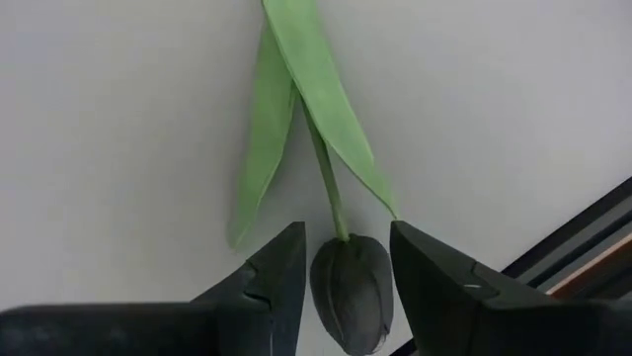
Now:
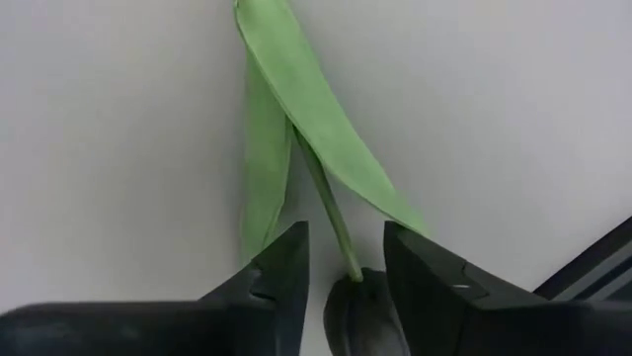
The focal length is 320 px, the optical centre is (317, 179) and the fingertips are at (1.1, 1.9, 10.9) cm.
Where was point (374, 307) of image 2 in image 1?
[359, 265]
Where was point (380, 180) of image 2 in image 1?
[363, 149]
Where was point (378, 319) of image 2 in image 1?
[363, 279]
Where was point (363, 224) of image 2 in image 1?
[352, 196]
